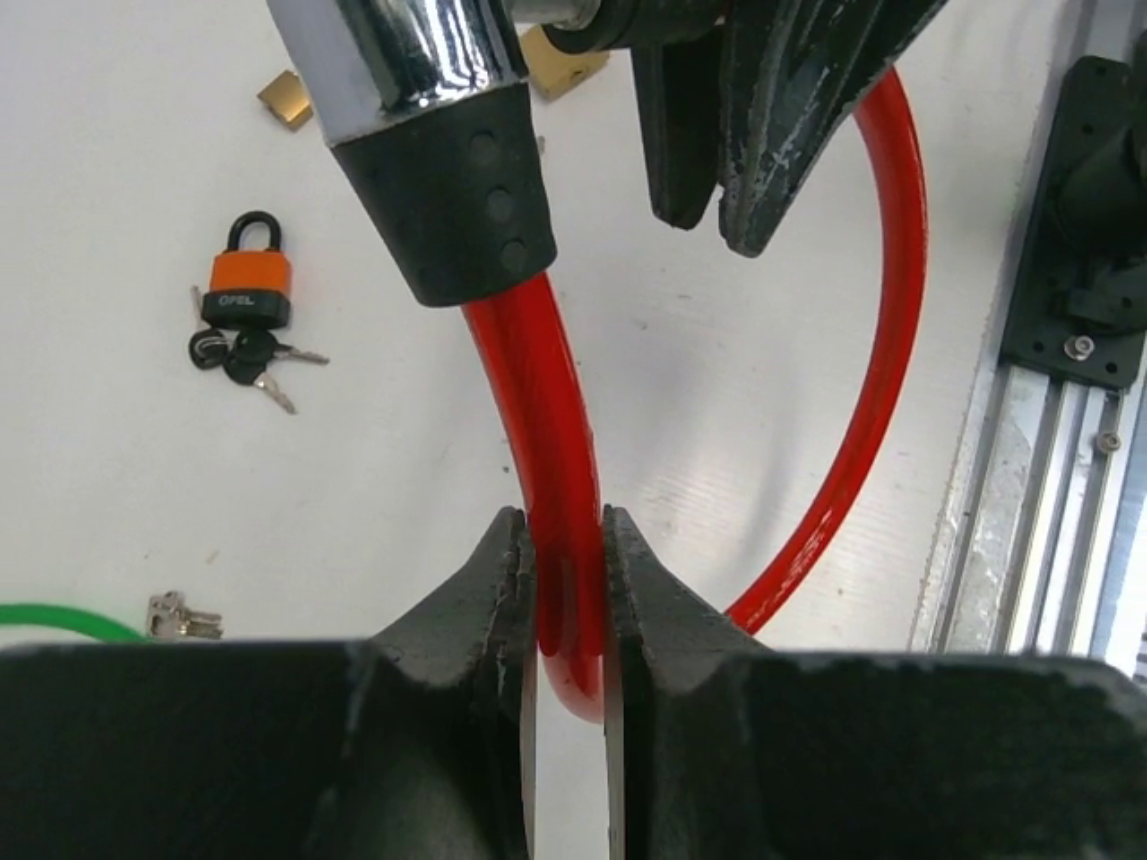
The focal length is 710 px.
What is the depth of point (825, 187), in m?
0.41
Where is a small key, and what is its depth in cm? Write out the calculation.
Position in the image: (257, 344)
Endpoints: (236, 343), (323, 356)
Span in pixels = sqrt((323 - 236)^2 + (356 - 343)^2) = 88 px
Physical span: about 4.9 cm
Distance = focal length * physical span / span in pixels = 710 * 4.9 / 88 = 39.5 cm
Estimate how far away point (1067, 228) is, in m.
0.39
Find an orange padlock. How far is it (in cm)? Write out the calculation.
Position in the image: (248, 294)
Endpoints: (213, 268), (290, 271)
Span in pixels = sqrt((290 - 213)^2 + (271 - 268)^2) = 77 px
Physical span: about 4.3 cm
Distance = focal length * physical span / span in pixels = 710 * 4.3 / 77 = 39.6 cm
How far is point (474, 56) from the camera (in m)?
0.07
